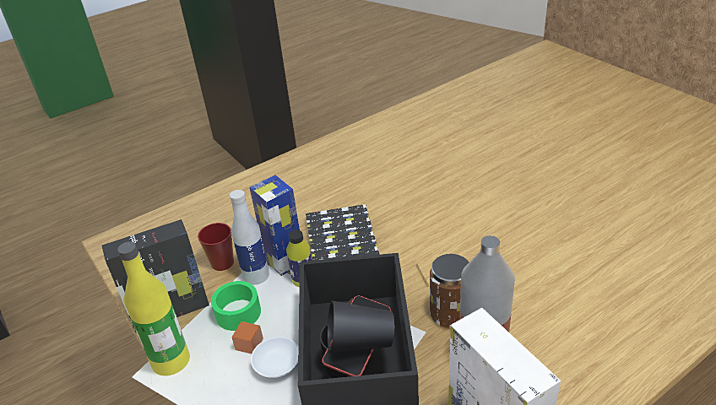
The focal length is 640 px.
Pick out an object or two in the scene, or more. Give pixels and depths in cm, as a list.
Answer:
- block [246, 337]: 125.9 cm
- book [341, 233]: 151.2 cm
- cup [359, 327]: 111.0 cm
- bottle [247, 241]: 135.4 cm

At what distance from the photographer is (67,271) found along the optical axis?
8.870 feet

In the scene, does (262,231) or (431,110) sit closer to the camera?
(262,231)

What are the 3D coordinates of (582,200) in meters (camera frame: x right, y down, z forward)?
(0.550, -0.005, 1.583)

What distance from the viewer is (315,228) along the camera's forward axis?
1.533m

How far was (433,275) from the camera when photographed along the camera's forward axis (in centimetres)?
123.5

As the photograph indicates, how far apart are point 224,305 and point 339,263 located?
278mm

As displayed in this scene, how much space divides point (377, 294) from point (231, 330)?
31.2 centimetres

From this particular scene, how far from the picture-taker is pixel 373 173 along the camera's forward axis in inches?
68.31

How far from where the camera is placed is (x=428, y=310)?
133.7cm

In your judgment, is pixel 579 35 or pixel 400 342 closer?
pixel 400 342

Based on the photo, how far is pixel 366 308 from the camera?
1142 millimetres

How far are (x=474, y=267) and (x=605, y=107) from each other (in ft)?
3.590

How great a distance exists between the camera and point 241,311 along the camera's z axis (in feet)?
4.281

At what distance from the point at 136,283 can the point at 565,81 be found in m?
1.500

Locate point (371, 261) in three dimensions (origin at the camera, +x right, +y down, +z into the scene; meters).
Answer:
(0.028, 0.120, 1.304)

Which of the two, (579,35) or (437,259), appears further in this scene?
(579,35)

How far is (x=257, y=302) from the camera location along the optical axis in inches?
52.57
